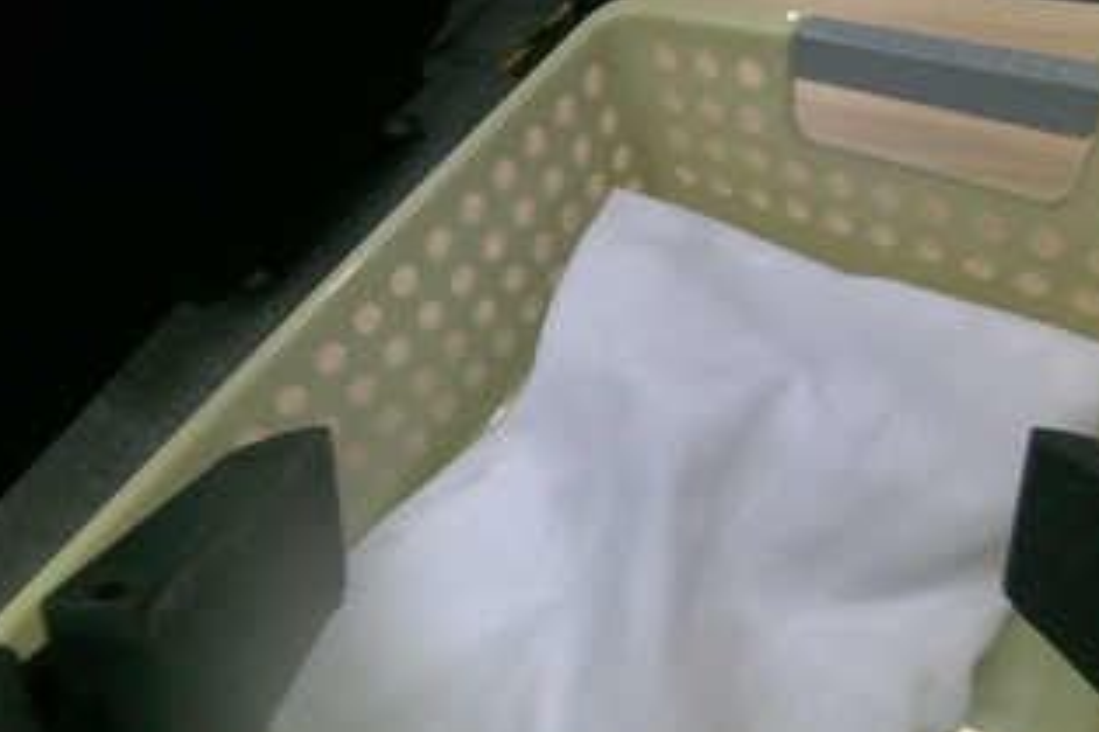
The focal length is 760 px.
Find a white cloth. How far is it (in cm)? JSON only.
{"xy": [659, 632], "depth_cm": 16.4}
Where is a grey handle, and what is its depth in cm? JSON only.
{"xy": [1034, 89], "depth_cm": 17.6}
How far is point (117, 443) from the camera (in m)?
1.222
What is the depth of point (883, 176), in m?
0.219
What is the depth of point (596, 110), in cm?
24.9
